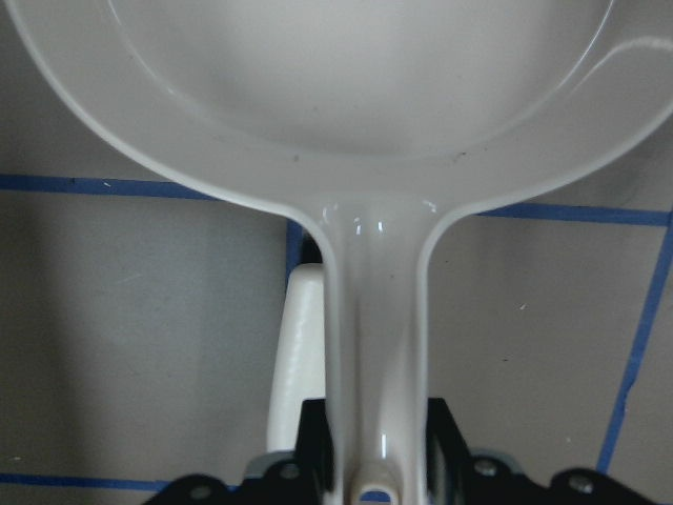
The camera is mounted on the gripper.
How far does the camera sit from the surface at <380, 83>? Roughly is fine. 20 cm from the camera.
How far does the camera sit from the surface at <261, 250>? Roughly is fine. 32 cm from the camera.
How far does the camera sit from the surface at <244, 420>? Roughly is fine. 36 cm from the camera.
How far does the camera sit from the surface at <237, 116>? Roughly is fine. 20 cm from the camera.
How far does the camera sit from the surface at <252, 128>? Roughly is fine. 20 cm from the camera.
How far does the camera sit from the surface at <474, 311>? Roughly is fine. 33 cm from the camera.
